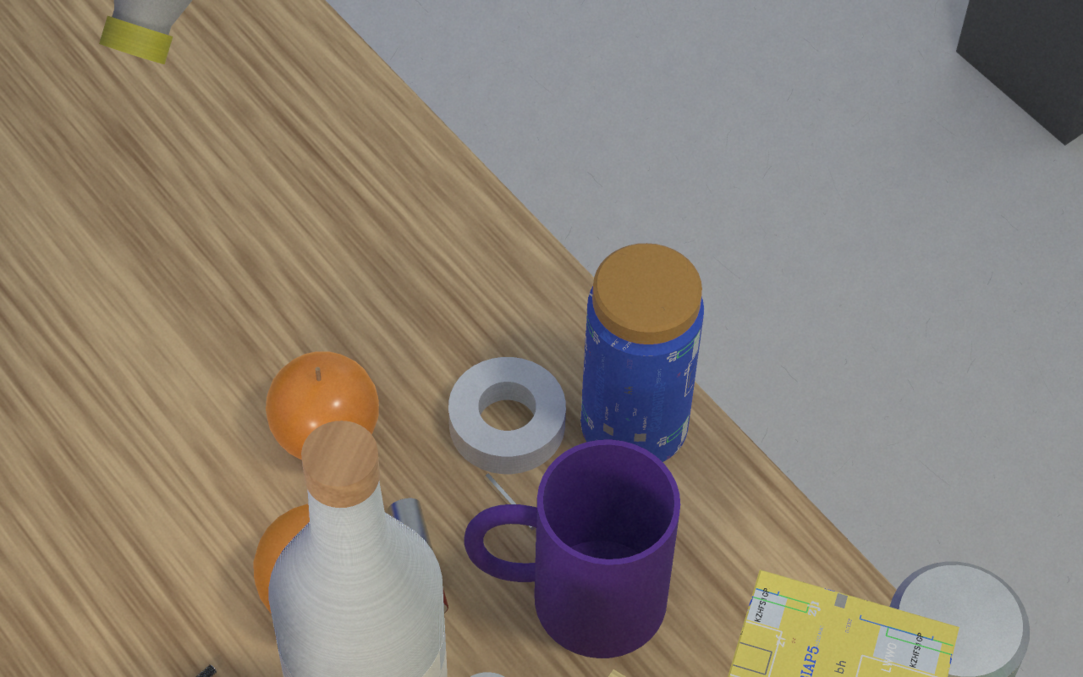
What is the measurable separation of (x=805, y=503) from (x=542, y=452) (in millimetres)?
147

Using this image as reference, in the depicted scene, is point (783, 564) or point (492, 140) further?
point (492, 140)

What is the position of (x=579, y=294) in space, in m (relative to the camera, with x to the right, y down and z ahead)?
(0.022, -0.026, 1.267)

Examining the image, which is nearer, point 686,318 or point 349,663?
point 349,663

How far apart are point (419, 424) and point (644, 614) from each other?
7.30 inches

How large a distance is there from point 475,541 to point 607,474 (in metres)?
0.076

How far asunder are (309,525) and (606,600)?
218 millimetres

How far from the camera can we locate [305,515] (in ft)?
3.655

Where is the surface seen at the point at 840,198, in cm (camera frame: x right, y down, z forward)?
(30.4, -14.2, 221.3)

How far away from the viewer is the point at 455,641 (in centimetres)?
114.2

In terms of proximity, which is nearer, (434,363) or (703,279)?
(434,363)

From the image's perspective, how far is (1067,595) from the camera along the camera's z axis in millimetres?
1965

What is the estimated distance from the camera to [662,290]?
3.610 ft

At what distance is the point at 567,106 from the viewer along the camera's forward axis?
7.465 feet

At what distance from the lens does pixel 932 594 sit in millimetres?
1025

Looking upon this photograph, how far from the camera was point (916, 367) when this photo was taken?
2.100 metres

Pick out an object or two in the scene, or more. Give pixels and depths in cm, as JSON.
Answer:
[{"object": "bottle", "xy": [354, 574], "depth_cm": 90.2}, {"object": "jar", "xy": [641, 349], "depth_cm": 110.1}]

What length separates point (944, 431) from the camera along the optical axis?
6.760ft
